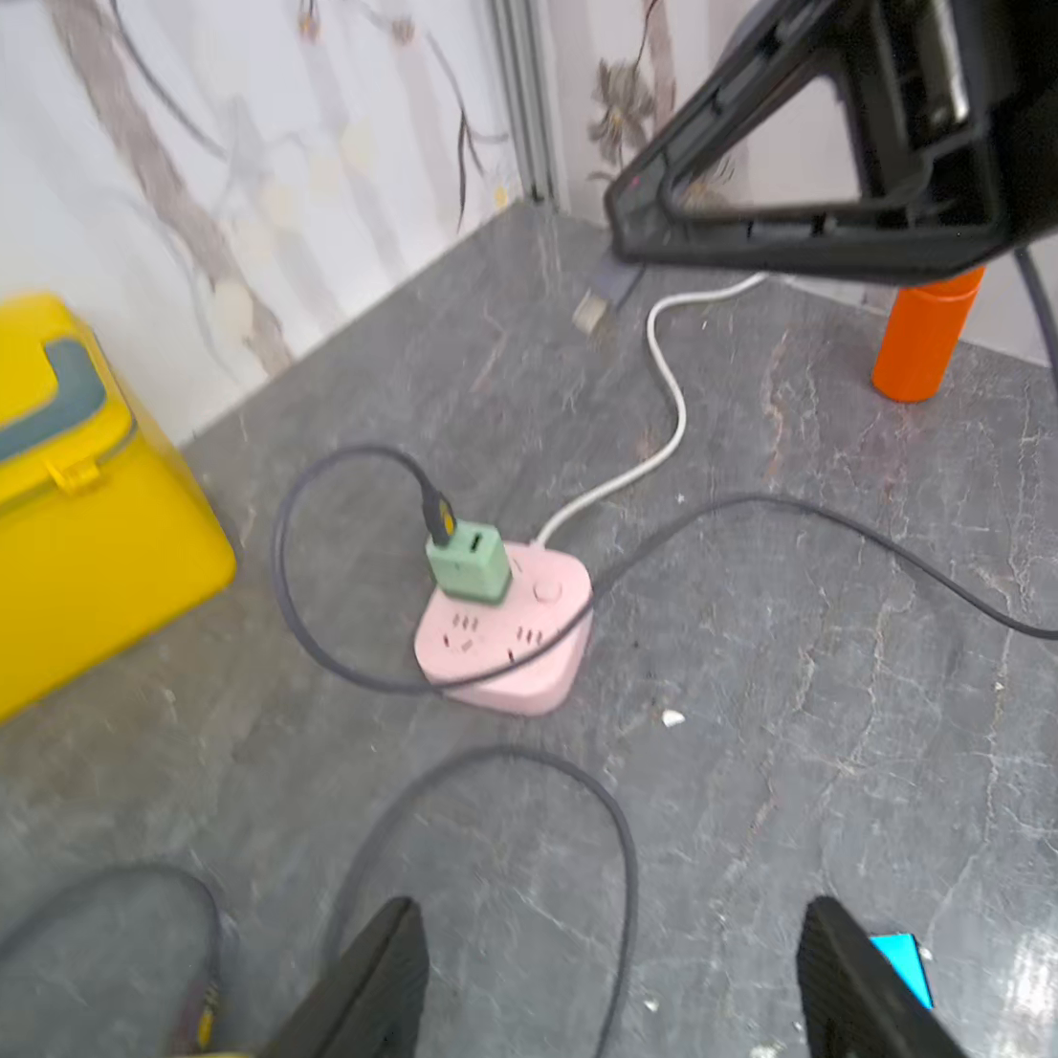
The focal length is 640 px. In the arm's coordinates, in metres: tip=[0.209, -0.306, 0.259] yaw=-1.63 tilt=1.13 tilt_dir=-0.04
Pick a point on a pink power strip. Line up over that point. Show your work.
Pink power strip: at (512, 647)
Going straight down, the gripper lands at: (623, 1045)
Error right in the picture ≈ -0.062 m
Error up in the picture ≈ 0.180 m
Picture right, in the arm's axes = (cos(yaw), sin(yaw)) = (cos(-1.63), sin(-1.63)) = (-0.059, -0.998)
Picture up, in the arm's axes = (-sin(yaw), cos(yaw)) = (0.998, -0.059)
Move = error right × picture right + error up × picture up = -0.062 × (-0.059, -0.998) + 0.180 × (0.998, -0.059) = (0.183, 0.051) m
Target = tip + move = (0.209, -0.306) + (0.183, 0.051) = (0.392, -0.255) m
Distance to move = √(0.183² + 0.051²) = 0.190 m
Lined up already (within 0.02 m)? 0.190 ≥ 0.02, so no
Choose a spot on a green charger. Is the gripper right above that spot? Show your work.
Green charger: at (472, 562)
Going straight down, the gripper lands at: (623, 1045)
Error right in the picture ≈ -0.082 m
Error up in the picture ≈ 0.211 m
Picture right, in the arm's axes = (cos(yaw), sin(yaw)) = (cos(-1.63), sin(-1.63)) = (-0.059, -0.998)
Picture up, in the arm's axes = (-sin(yaw), cos(yaw)) = (0.998, -0.059)
Move = error right × picture right + error up × picture up = -0.082 × (-0.059, -0.998) + 0.211 × (0.998, -0.059) = (0.215, 0.069) m
Target = tip + move = (0.209, -0.306) + (0.215, 0.069) = (0.424, -0.237) m
Distance to move = √(0.215² + 0.069²) = 0.226 m
Lined up (within 0.02 m)? 0.226 ≥ 0.02, so no
